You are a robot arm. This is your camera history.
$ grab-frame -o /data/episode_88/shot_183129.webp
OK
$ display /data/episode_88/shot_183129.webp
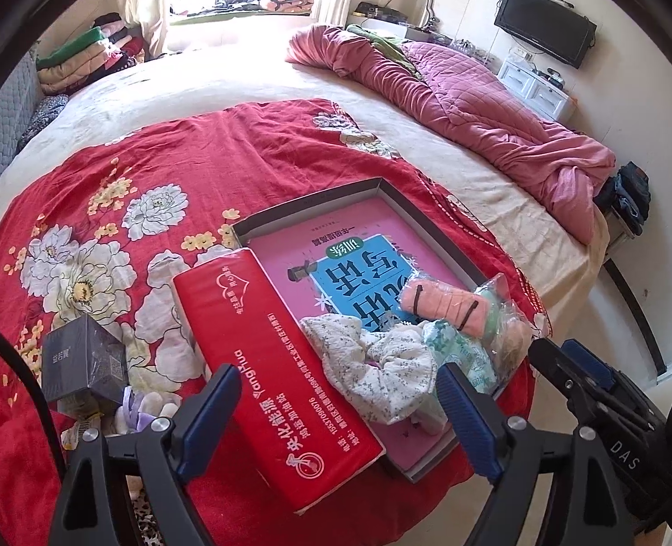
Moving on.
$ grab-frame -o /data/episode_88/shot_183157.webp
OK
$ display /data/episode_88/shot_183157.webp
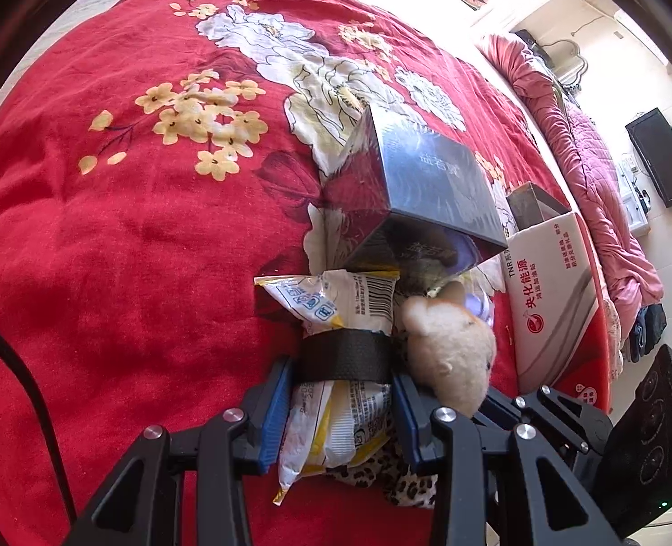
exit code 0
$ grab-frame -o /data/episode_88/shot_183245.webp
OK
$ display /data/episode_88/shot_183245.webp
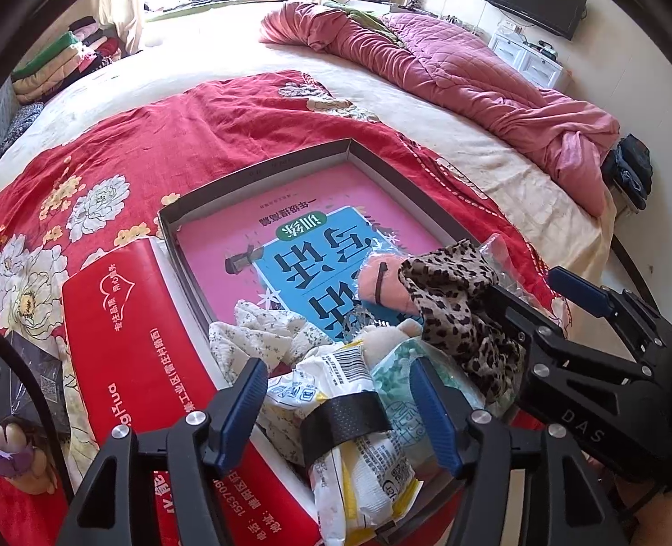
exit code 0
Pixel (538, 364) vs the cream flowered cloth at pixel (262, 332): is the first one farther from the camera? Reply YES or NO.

NO

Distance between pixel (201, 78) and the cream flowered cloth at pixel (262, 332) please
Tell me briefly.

The distance is about 66.6 centimeters.

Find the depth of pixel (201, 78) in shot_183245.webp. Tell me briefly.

Maybe 48.2 centimeters.

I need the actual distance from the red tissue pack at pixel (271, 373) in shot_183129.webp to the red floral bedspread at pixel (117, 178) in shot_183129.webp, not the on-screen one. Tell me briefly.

Somewhere around 45.1 centimeters.

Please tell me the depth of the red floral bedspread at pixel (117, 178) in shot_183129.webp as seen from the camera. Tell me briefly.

It's 34.8 centimeters away.

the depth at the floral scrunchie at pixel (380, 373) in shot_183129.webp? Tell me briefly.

It's 16.9 centimeters away.

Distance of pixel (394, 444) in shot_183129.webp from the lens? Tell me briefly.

20.5 centimeters.

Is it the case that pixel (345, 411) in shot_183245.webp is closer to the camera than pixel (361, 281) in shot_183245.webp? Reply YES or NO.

YES

